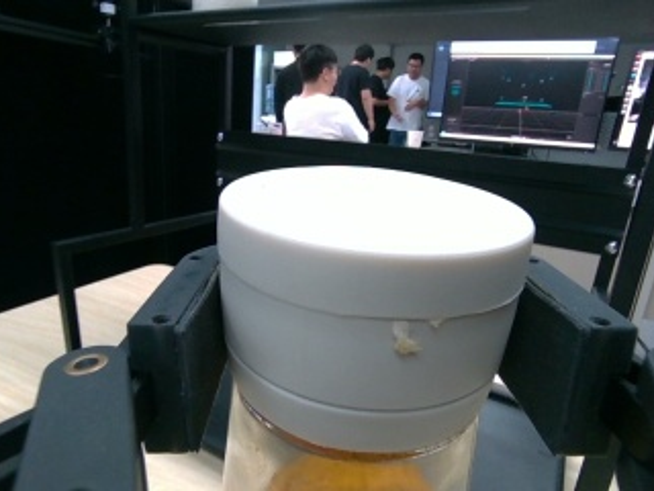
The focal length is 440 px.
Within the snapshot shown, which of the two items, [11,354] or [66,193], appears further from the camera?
[66,193]

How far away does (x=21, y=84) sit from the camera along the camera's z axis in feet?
4.144

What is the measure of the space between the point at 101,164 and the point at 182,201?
299 mm

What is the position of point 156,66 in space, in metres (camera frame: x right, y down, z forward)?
(-0.570, -0.596, 1.465)

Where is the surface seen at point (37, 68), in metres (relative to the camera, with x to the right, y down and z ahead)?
(-0.859, -0.525, 1.291)

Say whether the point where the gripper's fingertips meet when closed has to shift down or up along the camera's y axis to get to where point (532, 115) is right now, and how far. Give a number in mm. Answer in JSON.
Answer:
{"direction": "up", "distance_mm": 527}

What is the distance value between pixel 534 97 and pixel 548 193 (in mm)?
1687

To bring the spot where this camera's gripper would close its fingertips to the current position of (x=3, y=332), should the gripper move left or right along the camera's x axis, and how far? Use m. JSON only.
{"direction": "left", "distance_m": 0.322}

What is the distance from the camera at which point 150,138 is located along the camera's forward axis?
1.517m

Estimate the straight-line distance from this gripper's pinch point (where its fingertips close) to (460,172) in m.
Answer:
0.266

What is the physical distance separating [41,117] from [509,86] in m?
1.692

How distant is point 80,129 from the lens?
56.48 inches

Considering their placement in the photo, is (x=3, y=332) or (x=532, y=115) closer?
(x=3, y=332)

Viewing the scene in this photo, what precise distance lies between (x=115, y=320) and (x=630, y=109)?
5.986 ft

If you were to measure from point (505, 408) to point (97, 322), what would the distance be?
0.411 metres

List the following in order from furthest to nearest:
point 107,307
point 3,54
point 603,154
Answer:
point 603,154 → point 3,54 → point 107,307

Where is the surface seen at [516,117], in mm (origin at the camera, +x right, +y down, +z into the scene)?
(764, -516, 1816)

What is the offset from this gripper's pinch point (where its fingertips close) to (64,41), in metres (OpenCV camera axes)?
(-0.778, -0.606, 1.167)

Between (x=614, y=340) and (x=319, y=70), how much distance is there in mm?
2396

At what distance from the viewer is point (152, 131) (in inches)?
59.64

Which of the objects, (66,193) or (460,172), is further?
(66,193)

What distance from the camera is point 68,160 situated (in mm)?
1424

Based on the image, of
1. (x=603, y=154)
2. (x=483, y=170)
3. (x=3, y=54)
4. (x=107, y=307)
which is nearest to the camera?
(x=483, y=170)

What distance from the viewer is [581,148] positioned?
1740 mm

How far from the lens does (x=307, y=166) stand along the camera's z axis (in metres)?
0.427

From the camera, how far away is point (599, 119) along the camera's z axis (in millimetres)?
1703

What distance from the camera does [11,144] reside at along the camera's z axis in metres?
1.272
